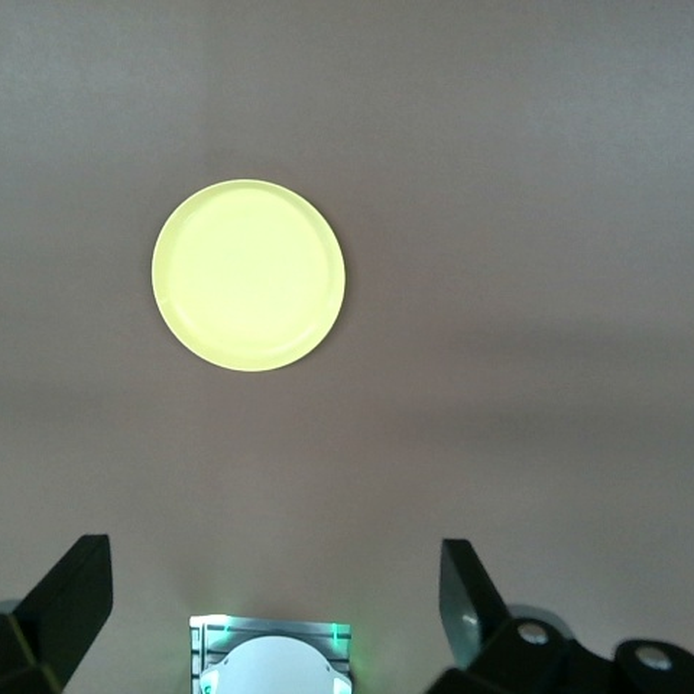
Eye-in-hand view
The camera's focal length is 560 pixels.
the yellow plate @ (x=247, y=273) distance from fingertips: 16 in
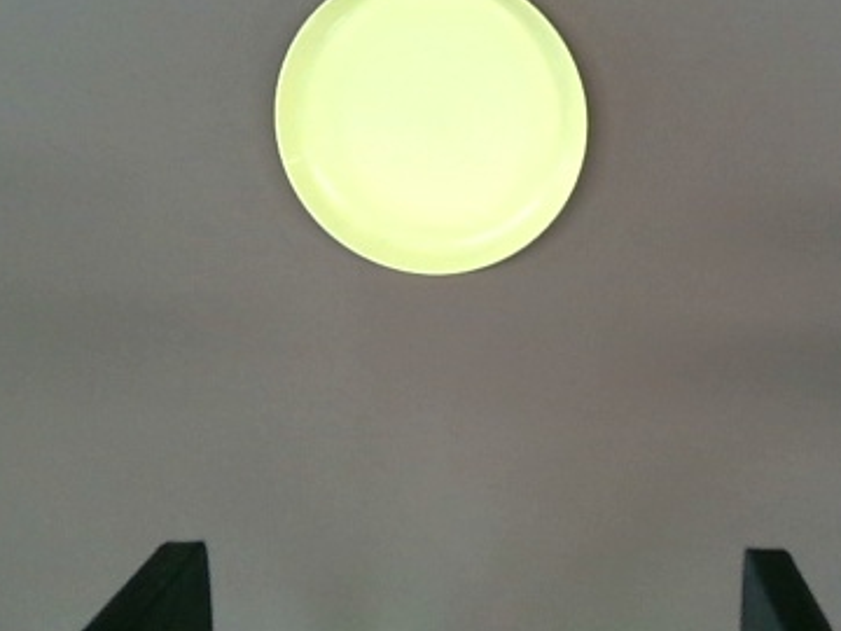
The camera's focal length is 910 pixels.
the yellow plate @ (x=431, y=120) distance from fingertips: 16 in
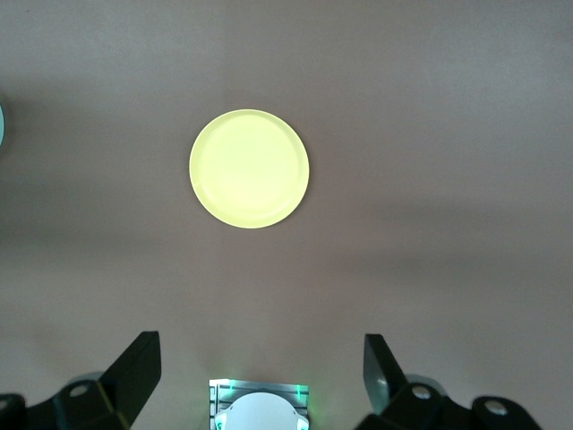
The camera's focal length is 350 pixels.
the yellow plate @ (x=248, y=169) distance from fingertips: 16 in
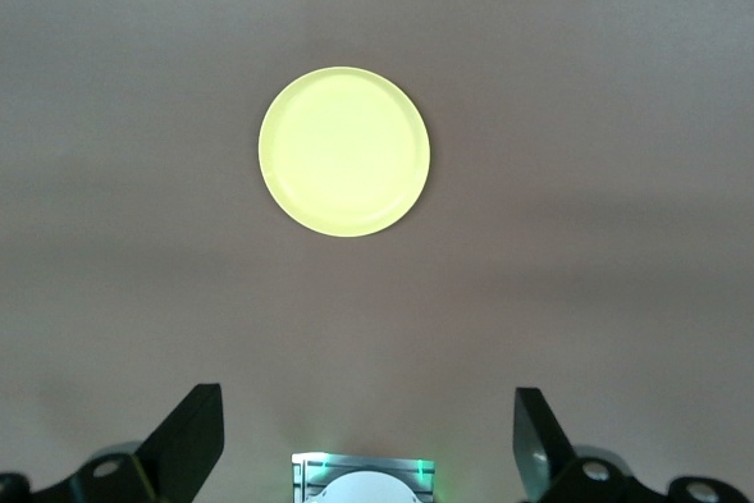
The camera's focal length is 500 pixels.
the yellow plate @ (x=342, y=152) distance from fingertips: 16 in
